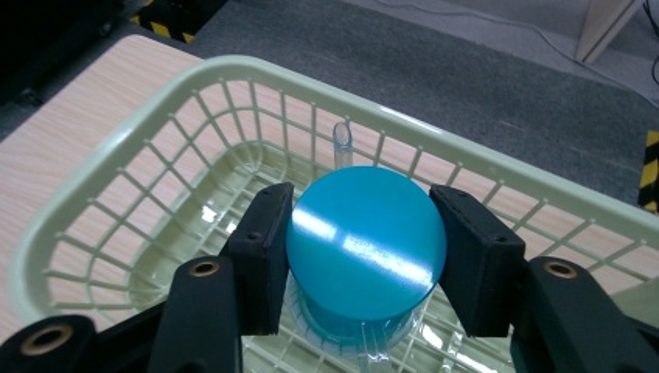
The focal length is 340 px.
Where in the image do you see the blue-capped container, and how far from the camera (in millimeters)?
[366,249], 78 millimeters

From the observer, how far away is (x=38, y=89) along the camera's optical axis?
125.2 cm

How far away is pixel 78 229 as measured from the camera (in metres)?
0.36

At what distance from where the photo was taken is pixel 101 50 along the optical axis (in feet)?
4.38

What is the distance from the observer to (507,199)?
0.37 metres

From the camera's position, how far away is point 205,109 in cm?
28.7

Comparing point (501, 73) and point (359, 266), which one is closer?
point (359, 266)

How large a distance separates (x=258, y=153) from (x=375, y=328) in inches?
11.65

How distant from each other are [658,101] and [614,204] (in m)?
1.45

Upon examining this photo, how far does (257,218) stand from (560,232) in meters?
0.38

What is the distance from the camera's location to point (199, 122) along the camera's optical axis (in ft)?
1.39

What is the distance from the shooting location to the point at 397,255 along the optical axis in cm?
7.7

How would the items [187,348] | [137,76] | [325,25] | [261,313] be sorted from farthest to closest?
1. [325,25]
2. [137,76]
3. [261,313]
4. [187,348]

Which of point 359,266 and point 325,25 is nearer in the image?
point 359,266

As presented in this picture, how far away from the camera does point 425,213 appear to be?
0.08m

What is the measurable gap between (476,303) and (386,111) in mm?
183

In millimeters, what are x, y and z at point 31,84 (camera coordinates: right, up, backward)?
(-1101, 377, -1244)

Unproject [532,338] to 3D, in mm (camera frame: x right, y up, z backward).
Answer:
(39, -29, -65)
